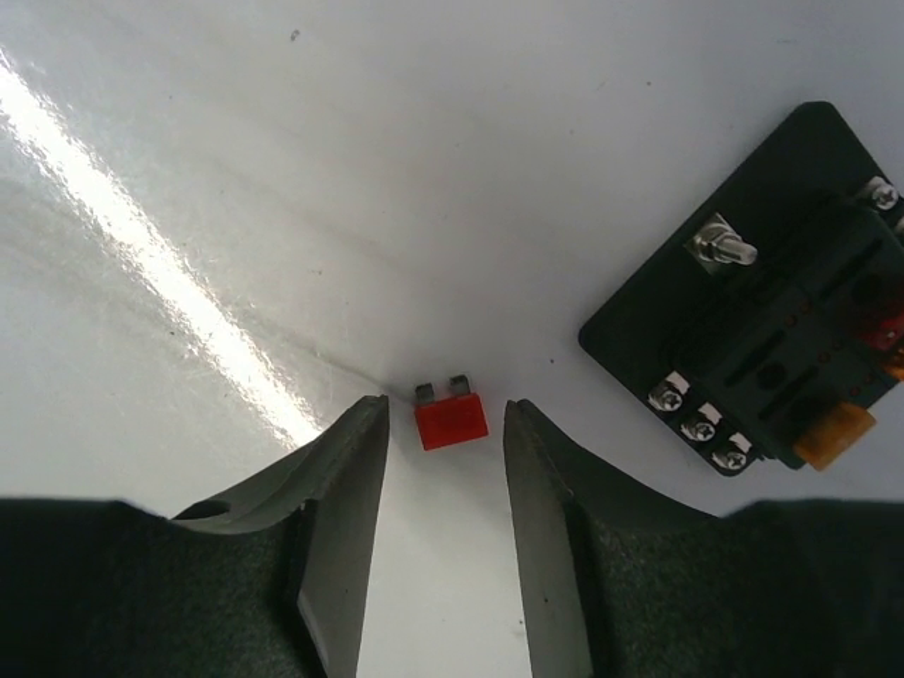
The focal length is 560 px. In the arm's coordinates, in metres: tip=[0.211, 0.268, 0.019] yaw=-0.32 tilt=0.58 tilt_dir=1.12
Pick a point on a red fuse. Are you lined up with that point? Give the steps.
Red fuse: at (454, 420)
Spot straight below the gripper: (434, 404)
Offset right in the image: about 0.006 m
Offset up in the image: about -0.004 m
Image right, in the arm's axes = (cos(yaw), sin(yaw)) = (cos(-0.32), sin(-0.32)) = (0.949, -0.315)
Image up, in the arm's axes = (-sin(yaw), cos(yaw)) = (0.315, 0.949)
Move = offset right * image right + offset up * image up = 0.006 * (0.949, -0.315) + (-0.004) * (0.315, 0.949) = (0.004, -0.006) m
Target = tip + move = (0.211, 0.268) + (0.004, -0.006) = (0.215, 0.262) m
Distance to move = sqrt(0.004^2 + (-0.006)^2) = 0.007 m
Lined up (within 0.02 m)? 0.007 < 0.02, so yes
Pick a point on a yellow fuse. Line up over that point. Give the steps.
Yellow fuse: at (842, 427)
Spot straight below the gripper: (434, 404)
Offset right in the image: about 0.104 m
Offset up in the image: about -0.001 m
Image right, in the arm's axes = (cos(yaw), sin(yaw)) = (cos(-0.32), sin(-0.32)) = (0.949, -0.315)
Image up, in the arm's axes = (-sin(yaw), cos(yaw)) = (0.315, 0.949)
Move = offset right * image right + offset up * image up = 0.104 * (0.949, -0.315) + (-0.001) * (0.315, 0.949) = (0.098, -0.034) m
Target = tip + move = (0.211, 0.268) + (0.098, -0.034) = (0.309, 0.234) m
Distance to move = sqrt(0.098^2 + (-0.034)^2) = 0.104 m
Lined up already (within 0.02 m)? 0.104 >= 0.02, so no
